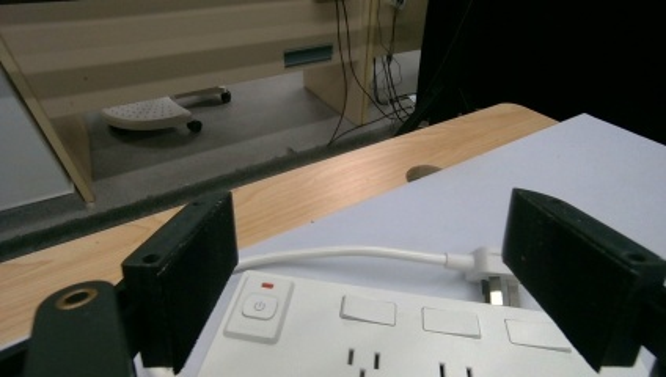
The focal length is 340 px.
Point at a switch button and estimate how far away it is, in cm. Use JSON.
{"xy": [259, 307], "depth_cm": 18.3}
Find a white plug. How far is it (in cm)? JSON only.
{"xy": [490, 272], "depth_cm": 20.2}
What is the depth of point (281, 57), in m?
1.308
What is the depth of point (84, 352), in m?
0.048
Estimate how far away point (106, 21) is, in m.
0.996
